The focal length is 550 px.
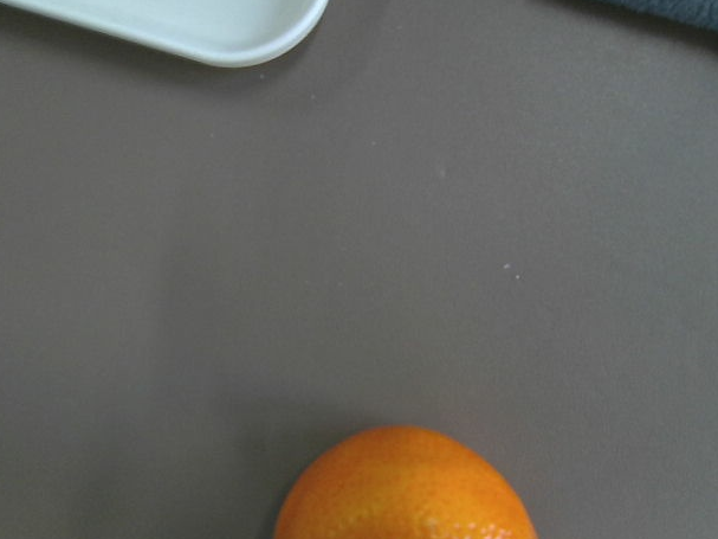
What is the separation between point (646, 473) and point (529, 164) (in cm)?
10.8

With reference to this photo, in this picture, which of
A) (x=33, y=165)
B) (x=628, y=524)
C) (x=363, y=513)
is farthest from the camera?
(x=33, y=165)

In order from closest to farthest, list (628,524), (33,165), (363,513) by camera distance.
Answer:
(363,513) → (628,524) → (33,165)

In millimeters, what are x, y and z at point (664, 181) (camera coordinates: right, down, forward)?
(101, -29, 180)

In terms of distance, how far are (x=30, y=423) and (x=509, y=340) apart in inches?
6.67

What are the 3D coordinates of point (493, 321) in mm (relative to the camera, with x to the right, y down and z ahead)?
(45, 17, 182)

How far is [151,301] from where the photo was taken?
192 millimetres

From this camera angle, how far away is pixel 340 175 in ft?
0.620

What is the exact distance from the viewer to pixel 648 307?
178 millimetres

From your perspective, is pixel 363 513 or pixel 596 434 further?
pixel 596 434

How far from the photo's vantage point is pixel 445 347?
0.601 feet

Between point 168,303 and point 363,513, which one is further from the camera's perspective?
point 168,303

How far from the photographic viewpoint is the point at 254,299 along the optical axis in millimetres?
189

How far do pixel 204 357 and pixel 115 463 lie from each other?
4.8cm

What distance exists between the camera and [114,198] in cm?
19.5

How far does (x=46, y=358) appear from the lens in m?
0.195

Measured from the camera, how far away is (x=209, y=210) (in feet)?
0.631

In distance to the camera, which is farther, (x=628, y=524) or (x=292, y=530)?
(x=628, y=524)

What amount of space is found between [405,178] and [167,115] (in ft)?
0.287

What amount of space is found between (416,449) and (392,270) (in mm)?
61

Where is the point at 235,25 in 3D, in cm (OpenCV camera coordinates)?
(-4.3, -8.6, 19.3)

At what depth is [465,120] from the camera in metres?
0.186

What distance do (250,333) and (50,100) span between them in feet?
0.368
